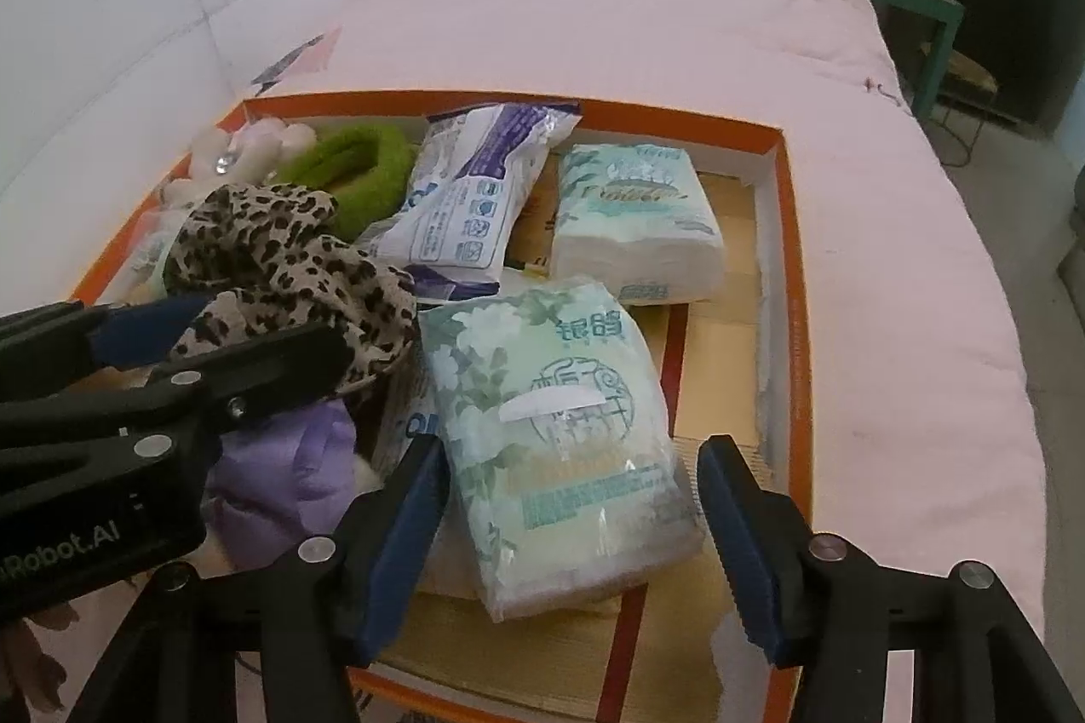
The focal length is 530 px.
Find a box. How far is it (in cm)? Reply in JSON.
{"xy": [792, 323], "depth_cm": 15.6}
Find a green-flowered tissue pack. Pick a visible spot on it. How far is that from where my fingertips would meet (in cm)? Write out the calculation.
Where the fingertips would meet: at (582, 452), depth ≈ 12.9 cm
Green-flowered tissue pack: at (553, 425), depth ≈ 11.4 cm
Forward = object depth - fingertip depth = 11.4 - 12.9 = -1.5 cm
Right of the fingertips ≈ -0.6 cm
Down from the fingertips ≈ -1.1 cm
Straight-line distance = √(forward² + right² + down²) = √((-1.5)² + (-0.6)² + (-1.1)²) = 2.0 cm
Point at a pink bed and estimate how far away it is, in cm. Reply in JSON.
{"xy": [630, 16], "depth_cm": 37.1}
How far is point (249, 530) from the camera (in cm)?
10.2
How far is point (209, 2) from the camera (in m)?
0.30
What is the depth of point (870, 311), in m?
0.19
